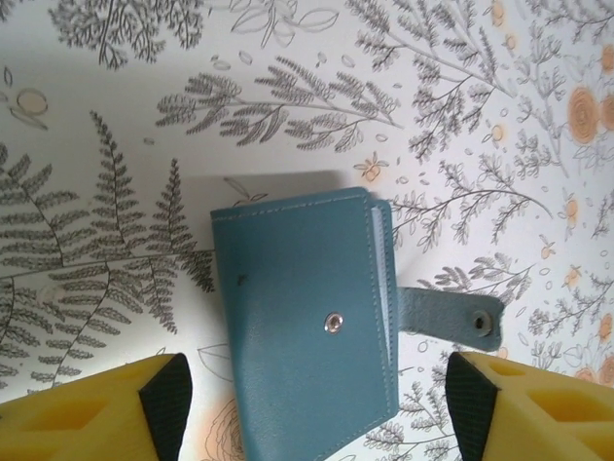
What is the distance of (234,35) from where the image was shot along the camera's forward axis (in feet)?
0.466

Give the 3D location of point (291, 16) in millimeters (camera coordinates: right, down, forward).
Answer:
(-6, -87, 153)

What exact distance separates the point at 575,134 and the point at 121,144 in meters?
0.283

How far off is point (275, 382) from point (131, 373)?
68mm

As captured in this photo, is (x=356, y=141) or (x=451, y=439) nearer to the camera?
(x=356, y=141)

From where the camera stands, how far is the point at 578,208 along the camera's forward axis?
0.866 feet

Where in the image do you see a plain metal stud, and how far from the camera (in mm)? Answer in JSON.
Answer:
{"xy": [334, 323], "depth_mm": 150}

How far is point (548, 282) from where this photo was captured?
0.819 feet

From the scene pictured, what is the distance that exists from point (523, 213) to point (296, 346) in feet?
0.573

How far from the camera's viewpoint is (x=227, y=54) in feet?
0.463

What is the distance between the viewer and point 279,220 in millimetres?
134

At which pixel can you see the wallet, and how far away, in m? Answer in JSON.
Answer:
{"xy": [298, 319], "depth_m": 0.140}

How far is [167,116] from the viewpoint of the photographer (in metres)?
0.132

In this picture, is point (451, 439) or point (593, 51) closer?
point (451, 439)

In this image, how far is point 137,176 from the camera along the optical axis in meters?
0.128

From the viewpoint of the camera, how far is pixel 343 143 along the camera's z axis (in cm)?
16.7

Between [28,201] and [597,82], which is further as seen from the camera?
[597,82]

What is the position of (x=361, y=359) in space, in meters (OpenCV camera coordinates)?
(0.023, 0.054, 0.159)

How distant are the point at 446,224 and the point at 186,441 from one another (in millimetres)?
156
